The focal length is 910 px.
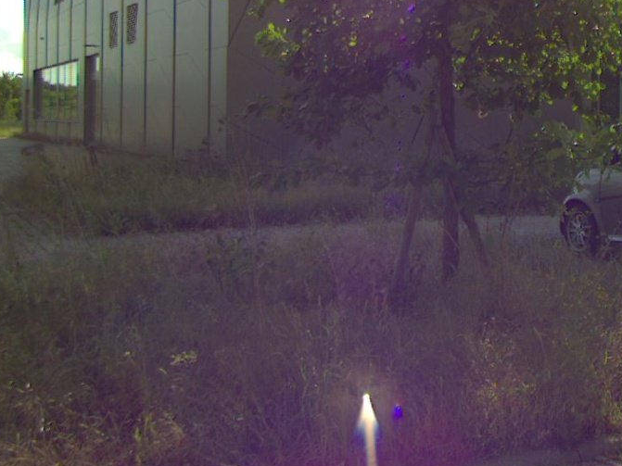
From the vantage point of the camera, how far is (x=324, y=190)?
12123 mm

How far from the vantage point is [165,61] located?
22.6 meters

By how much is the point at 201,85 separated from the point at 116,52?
7.98 metres

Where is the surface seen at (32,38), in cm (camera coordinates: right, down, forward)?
(-1252, -850, 4198)

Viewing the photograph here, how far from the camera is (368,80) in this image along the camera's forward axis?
751cm

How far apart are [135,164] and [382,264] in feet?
22.7

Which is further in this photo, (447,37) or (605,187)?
(605,187)

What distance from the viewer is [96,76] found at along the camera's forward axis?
97.9 feet

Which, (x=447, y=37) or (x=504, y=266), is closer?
(x=447, y=37)

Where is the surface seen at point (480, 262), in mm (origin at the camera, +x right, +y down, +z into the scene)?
(1280, 216, 6852)

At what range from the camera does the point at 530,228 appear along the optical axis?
1045 cm

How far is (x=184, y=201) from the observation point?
11.3 metres

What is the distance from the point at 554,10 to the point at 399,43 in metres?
1.09

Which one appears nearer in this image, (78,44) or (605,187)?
(605,187)

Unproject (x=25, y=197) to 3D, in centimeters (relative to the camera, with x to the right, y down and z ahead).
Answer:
(-388, -50, 1297)

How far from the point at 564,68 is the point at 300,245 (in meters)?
2.55

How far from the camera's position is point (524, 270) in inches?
309

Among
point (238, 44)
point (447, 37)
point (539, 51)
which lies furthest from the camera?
point (238, 44)

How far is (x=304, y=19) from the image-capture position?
669 cm

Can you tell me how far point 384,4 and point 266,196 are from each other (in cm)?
638

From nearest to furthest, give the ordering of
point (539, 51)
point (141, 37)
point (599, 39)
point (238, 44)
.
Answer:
point (599, 39) → point (539, 51) → point (238, 44) → point (141, 37)

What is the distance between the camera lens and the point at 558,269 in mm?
7859

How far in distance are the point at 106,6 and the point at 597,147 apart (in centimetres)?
2455
